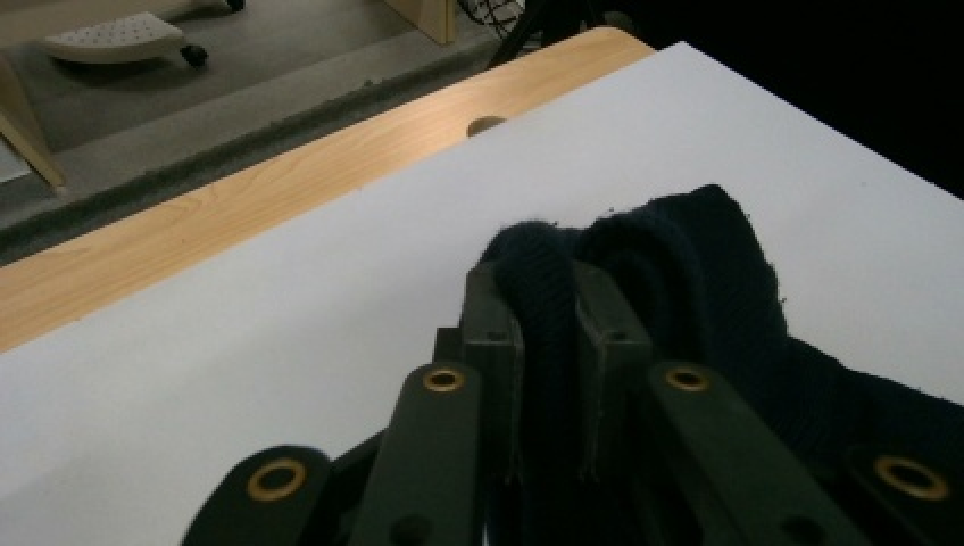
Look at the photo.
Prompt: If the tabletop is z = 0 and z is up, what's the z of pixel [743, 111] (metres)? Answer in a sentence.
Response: Relative to the tabletop, the height of pixel [743, 111] is 0.000 meters.

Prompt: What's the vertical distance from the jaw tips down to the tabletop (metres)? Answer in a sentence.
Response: To bring its tips level with the tabletop, the hand must descend 0.182 meters.

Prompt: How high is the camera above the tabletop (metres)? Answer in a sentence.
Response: The lens's height over the tabletop is 0.278 meters.

